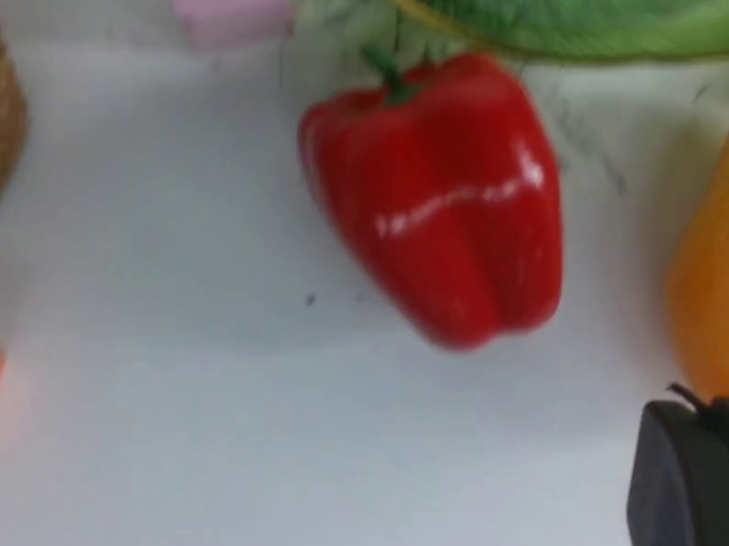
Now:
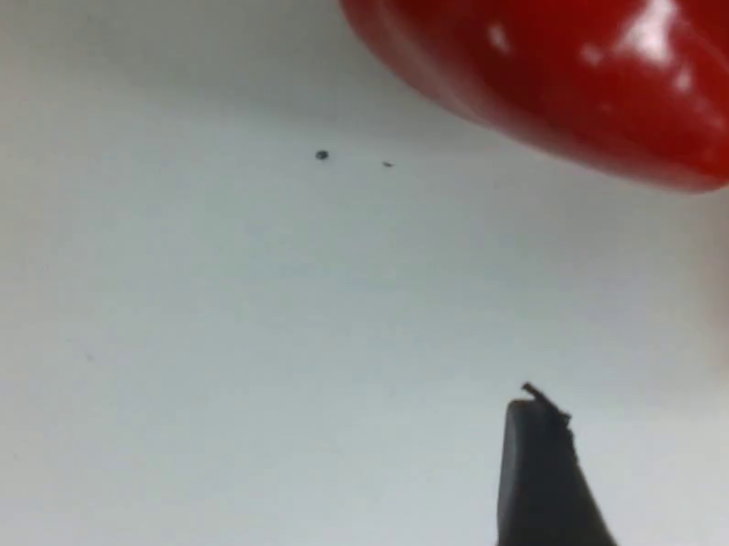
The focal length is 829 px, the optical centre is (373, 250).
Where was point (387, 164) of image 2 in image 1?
[346, 303]
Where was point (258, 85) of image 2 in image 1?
[250, 264]
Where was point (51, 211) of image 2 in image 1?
[115, 375]
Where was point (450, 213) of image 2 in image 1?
[397, 330]
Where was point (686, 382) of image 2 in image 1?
[590, 426]
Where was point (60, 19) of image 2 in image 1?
[110, 242]
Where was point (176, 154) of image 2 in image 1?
[199, 320]
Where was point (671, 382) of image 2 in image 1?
[579, 428]
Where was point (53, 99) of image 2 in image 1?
[110, 296]
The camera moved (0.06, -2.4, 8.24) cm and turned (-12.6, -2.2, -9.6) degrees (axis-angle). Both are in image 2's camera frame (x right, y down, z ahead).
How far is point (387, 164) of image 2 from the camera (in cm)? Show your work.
In image 1: (346, 303)
Lens distortion: small
Without the rotation = (346, 303) rotated by (12.6, 2.2, 9.6) degrees = (385, 118)
Shift in y = 118 - 164 = -46 px
Pixels from centre = 118 - 250 = -132 px
Depth = (focal length * move down - pixels from centre * move ahead) / shift = (829 * (-2.4) - (-132) * 8.24) / (-46) = (-1989.6 - (-1087.68)) / (-46) = -901.92 / (-46) = 19.6 cm
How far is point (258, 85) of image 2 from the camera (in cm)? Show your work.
In image 1: (250, 264)
Lens distortion: small
Without the rotation = (250, 264) rotated by (12.6, 2.2, 9.6) degrees = (295, 62)
Shift in x = 295 - 258 = 37 px
Pixels from centre = 295 - 373 = -78 px
Depth = (focal length * move right - pixels from centre * move ahead) / shift = (829 * 0.06 - (-78) * 8.24) / 37 = (49.74 - (-642.72)) / 37 = 692.46 / 37 = 18.7 cm
